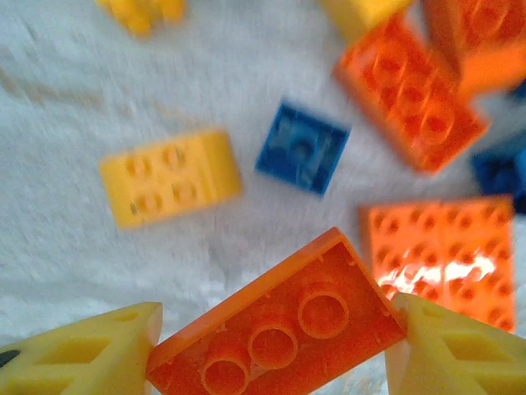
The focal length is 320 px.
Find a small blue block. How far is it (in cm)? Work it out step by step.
Position in the image: (304, 146)
Opposite edges: (269, 135), (336, 163)
Apparent size = √((336 − 269)² + (163 − 135)²) = 73 px
Physical size ≈ 3.1 cm
Distance = focal length × physical size ÷ apparent size = 320 × 3.1 ÷ 73 = 13.6 cm
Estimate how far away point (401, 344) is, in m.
0.070
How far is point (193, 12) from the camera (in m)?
0.151
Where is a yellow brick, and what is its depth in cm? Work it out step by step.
Position in the image: (177, 176)
Opposite edges: (108, 196), (234, 159)
Apparent size = √((234 − 108)² + (196 − 159)²) = 131 px
Physical size ≈ 5.9 cm
Distance = focal length × physical size ÷ apparent size = 320 × 5.9 ÷ 131 = 14.4 cm
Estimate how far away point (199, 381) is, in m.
0.083
